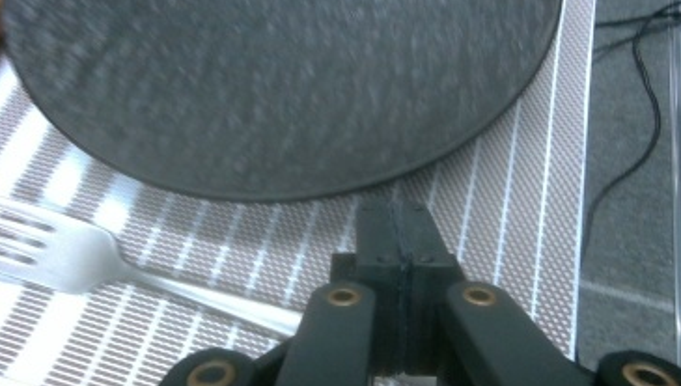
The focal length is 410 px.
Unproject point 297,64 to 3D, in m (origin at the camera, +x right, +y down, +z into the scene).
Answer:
(-0.016, -0.048, 0.153)

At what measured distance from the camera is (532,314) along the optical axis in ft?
0.414

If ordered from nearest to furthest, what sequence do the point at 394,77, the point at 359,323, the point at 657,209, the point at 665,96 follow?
the point at 359,323 → the point at 394,77 → the point at 657,209 → the point at 665,96

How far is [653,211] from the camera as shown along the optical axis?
97.5 cm

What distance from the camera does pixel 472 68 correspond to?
0.141 metres

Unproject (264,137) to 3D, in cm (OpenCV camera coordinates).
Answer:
(-2.5, -1.9, 13.7)

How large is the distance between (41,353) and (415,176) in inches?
5.28

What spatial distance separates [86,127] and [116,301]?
0.057m

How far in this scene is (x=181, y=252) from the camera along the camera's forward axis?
0.455 ft

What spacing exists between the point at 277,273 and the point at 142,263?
0.046 metres

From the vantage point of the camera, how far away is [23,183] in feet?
0.490

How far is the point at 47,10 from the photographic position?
0.501 feet

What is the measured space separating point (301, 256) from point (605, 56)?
1.338 metres

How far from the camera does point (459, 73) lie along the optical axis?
5.53 inches

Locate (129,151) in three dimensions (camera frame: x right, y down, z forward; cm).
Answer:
(-6.6, -1.3, 13.0)

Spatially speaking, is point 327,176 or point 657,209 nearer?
point 327,176

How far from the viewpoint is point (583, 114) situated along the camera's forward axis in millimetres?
154

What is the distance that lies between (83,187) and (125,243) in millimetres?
28

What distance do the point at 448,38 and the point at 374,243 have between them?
100mm

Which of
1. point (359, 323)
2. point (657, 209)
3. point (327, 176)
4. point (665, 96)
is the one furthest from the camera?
point (665, 96)

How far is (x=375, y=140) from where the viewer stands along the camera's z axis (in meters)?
0.132

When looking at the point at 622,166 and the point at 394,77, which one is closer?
the point at 394,77

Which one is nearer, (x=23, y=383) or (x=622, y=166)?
(x=23, y=383)
